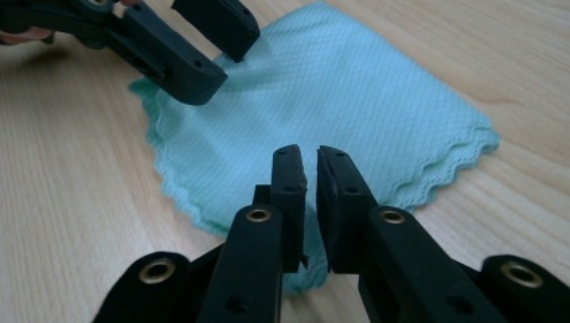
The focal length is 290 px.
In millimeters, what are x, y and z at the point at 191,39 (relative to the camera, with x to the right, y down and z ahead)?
(-60, -79, 189)

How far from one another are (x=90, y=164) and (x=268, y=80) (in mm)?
98

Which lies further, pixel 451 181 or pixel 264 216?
pixel 451 181

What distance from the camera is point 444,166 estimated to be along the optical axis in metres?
0.12

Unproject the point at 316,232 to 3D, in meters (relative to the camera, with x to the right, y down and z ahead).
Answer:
(0.011, 0.024, 0.101)

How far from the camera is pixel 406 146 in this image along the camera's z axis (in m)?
0.13

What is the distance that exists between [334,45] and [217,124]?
75 millimetres

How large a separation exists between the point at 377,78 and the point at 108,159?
0.460 feet

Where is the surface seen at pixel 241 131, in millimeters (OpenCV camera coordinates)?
(-20, -14, 137)

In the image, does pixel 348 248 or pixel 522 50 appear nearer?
pixel 348 248

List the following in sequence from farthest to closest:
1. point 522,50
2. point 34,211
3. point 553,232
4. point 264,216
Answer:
point 522,50 → point 34,211 → point 553,232 → point 264,216

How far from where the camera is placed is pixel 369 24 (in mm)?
181

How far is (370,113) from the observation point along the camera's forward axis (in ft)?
0.46

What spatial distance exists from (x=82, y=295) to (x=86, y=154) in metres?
0.07

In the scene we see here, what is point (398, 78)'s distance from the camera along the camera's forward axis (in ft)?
0.48

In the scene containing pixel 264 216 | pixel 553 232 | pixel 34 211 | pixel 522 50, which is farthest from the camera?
pixel 522 50

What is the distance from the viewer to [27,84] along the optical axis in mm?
180

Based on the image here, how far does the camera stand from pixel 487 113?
139 mm

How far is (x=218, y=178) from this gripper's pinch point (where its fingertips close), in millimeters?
38

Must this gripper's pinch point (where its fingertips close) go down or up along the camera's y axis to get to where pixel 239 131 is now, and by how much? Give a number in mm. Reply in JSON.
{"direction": "up", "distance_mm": 21}

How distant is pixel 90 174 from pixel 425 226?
0.15 meters

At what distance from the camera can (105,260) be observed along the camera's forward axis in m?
0.12

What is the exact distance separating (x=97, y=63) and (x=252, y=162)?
138mm

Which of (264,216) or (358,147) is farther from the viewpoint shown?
(358,147)

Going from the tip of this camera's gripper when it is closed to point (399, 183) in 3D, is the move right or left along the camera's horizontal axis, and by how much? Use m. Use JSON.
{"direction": "right", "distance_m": 0.039}

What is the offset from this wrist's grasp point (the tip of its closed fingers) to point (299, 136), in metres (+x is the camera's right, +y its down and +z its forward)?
(-0.002, -0.018, 0.020)

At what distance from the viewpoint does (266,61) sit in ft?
0.52
